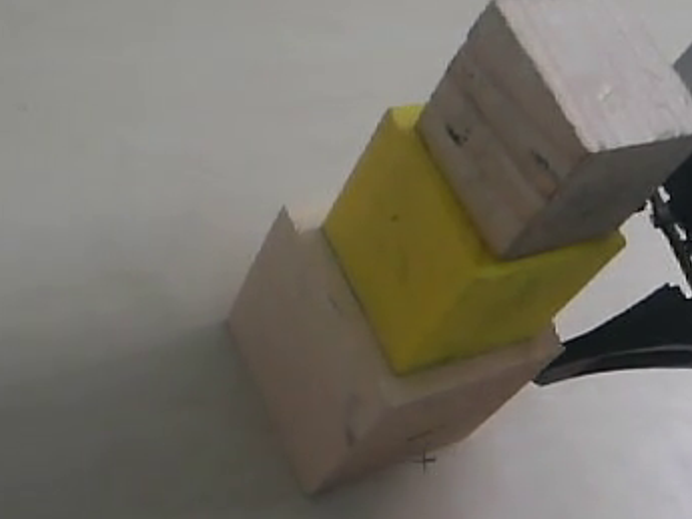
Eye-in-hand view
Quick check: the pale wooden cube at (x=560, y=119) wider than 10 cm? No
Looking at this photo, what's the depth of the pale wooden cube at (x=560, y=119)? 24.4 cm
The yellow cube at (x=436, y=291) to the pale wooden cube at (x=560, y=119), how far? 6.6 cm
How far into the scene is the yellow cube at (x=436, y=291), counting from the camera? 28.7 cm
